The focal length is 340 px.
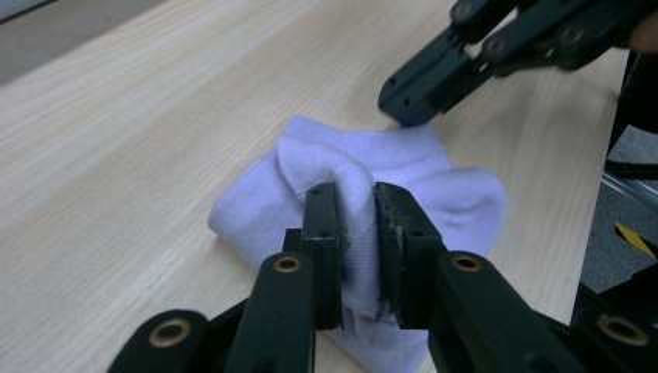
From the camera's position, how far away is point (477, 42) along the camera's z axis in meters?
0.137

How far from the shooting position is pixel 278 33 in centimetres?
18.6

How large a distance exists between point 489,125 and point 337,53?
95 millimetres

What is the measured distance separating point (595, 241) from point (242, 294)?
1.151 m

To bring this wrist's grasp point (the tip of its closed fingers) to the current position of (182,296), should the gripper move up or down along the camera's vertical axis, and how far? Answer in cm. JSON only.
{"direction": "down", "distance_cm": 3.0}

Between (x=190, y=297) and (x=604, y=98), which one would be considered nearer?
(x=190, y=297)

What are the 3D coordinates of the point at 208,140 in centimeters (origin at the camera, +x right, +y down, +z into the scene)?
(-5.2, -2.0, 14.5)

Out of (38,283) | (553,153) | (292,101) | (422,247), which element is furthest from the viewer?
(553,153)

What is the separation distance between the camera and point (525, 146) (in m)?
0.188

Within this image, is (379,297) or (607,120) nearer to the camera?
(379,297)

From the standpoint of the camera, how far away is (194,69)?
0.161 meters

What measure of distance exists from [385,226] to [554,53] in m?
0.087

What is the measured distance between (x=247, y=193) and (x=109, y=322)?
0.198ft

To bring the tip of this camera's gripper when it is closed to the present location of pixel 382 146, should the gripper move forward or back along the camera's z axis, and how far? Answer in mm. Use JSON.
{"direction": "forward", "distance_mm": 27}

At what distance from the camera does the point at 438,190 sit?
124 mm

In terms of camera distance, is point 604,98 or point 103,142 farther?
point 604,98

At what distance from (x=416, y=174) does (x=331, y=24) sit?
0.383 ft

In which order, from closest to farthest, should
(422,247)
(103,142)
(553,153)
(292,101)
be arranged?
(422,247)
(103,142)
(292,101)
(553,153)

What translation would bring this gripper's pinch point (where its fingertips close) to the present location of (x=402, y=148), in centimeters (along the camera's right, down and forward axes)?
(2.1, -2.3, 2.8)

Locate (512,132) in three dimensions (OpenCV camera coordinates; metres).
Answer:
(0.104, -0.031, 0.191)

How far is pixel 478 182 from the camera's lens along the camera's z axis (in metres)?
0.127

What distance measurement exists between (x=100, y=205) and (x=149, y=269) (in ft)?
0.102

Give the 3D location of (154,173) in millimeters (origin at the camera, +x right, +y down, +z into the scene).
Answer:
(-69, -5, 133)

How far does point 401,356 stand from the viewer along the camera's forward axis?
0.093 metres

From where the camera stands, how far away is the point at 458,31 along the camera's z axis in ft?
0.423

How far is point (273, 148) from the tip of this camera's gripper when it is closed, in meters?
0.043

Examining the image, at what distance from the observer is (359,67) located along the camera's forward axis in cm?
18.7
